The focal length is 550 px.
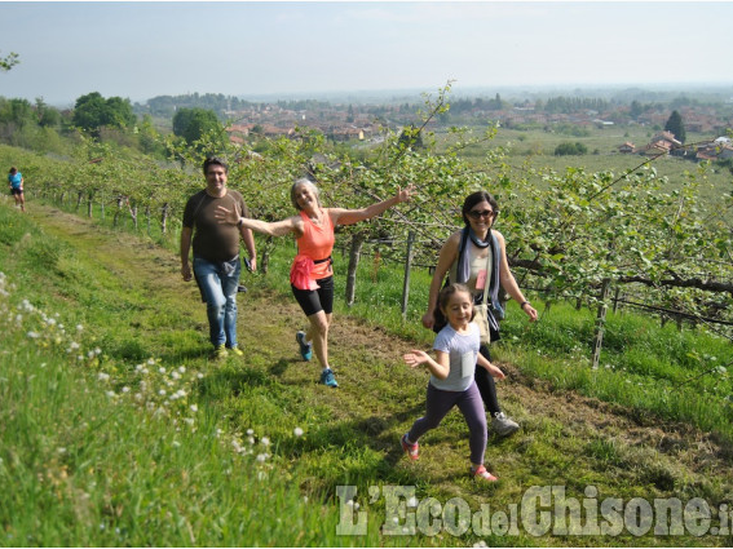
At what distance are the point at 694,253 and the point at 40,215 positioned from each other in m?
21.2

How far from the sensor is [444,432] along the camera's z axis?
442 cm

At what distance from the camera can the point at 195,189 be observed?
1203 centimetres

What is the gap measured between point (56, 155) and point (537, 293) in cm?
6021

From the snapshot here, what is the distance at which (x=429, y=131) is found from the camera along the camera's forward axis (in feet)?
27.3

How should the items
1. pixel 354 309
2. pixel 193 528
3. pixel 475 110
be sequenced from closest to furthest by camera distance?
pixel 193 528
pixel 354 309
pixel 475 110

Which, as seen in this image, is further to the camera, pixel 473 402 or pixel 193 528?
pixel 473 402

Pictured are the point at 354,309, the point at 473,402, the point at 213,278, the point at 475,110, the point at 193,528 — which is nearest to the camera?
the point at 193,528

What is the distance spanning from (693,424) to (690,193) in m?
2.88

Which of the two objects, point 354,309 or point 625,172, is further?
point 354,309

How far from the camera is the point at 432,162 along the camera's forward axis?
23.3ft

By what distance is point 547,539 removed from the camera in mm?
3250

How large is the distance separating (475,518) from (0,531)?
2.49 metres

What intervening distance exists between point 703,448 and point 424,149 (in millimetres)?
5699

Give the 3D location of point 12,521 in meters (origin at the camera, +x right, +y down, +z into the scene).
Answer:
(-1.39, 0.97, 2.15)

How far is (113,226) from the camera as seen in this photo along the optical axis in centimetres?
2009

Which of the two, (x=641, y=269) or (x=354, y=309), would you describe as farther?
(x=354, y=309)

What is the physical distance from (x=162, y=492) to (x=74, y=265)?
23.7ft

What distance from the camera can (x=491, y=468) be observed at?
12.9ft

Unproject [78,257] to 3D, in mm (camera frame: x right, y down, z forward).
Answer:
(-5292, -309, 10047)

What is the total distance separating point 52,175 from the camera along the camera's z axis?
29.5 m

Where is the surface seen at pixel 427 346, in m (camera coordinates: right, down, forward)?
(0.71, 0.85, 6.52)

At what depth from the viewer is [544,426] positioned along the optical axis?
446 cm
